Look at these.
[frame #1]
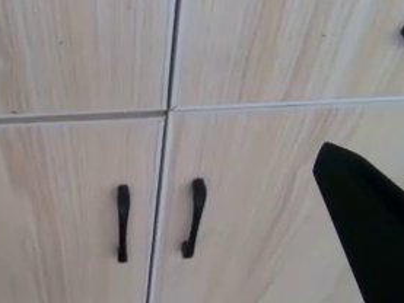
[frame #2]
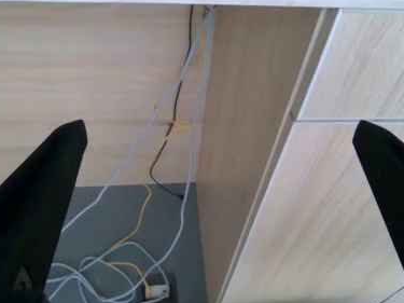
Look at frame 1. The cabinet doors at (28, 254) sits 47.8 cm from the camera.
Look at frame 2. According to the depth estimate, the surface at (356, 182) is 43.5 cm from the camera.
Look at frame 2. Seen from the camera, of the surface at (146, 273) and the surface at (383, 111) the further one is the surface at (146, 273).
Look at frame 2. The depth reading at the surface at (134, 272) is 106.3 cm.
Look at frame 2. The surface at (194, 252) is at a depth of 111.3 cm.
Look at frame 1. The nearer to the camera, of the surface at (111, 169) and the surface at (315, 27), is the surface at (315, 27).
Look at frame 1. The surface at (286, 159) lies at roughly 44.4 cm from the camera.
